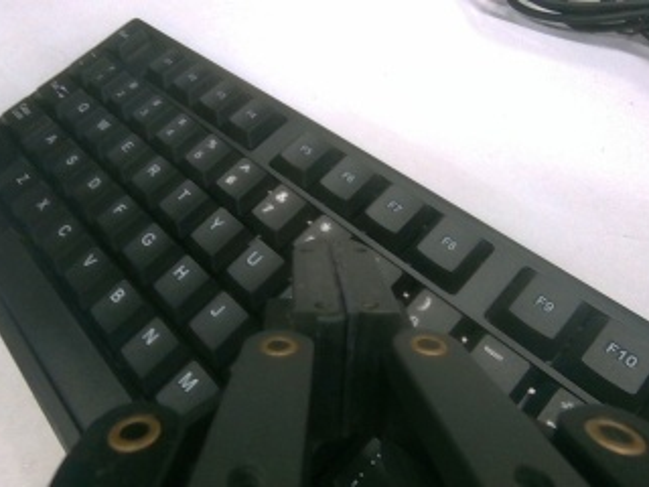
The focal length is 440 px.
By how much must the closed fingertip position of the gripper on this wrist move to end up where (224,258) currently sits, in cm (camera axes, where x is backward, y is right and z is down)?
(-2.3, -3.1, -0.2)

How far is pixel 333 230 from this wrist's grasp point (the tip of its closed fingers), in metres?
0.024

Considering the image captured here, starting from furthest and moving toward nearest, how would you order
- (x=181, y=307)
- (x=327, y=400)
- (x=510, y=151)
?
1. (x=510, y=151)
2. (x=181, y=307)
3. (x=327, y=400)

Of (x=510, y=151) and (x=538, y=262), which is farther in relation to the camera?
(x=510, y=151)

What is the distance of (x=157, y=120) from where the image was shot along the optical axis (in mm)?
169

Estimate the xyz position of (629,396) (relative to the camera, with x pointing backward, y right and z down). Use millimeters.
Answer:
(-103, 67, 34)

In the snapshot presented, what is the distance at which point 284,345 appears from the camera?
2.73 inches

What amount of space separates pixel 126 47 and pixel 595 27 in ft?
0.674

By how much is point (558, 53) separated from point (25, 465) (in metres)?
0.250

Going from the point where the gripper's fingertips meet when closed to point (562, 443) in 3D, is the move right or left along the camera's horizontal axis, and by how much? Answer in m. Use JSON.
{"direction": "right", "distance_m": 0.030}

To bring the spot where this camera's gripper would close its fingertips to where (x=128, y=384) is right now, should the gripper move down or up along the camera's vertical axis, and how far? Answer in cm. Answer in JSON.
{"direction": "down", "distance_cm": 3.4}

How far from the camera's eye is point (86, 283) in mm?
136

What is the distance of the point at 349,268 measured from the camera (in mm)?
92

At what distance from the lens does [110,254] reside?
0.145 meters

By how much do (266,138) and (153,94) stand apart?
58mm

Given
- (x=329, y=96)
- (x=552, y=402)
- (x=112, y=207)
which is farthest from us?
(x=329, y=96)

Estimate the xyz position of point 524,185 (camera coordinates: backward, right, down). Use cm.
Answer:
(-16.2, 7.0, -2.0)

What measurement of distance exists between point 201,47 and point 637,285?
215 millimetres

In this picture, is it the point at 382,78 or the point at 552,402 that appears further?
the point at 382,78

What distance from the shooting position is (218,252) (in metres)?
0.135

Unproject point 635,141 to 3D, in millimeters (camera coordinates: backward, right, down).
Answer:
(-166, 110, -37)

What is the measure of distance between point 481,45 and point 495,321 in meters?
0.139

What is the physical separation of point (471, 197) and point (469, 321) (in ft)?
0.194

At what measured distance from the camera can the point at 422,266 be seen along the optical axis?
0.127 meters

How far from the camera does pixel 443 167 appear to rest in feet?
0.557

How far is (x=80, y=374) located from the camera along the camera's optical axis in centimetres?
12.2

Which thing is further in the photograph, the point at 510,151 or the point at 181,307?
the point at 510,151
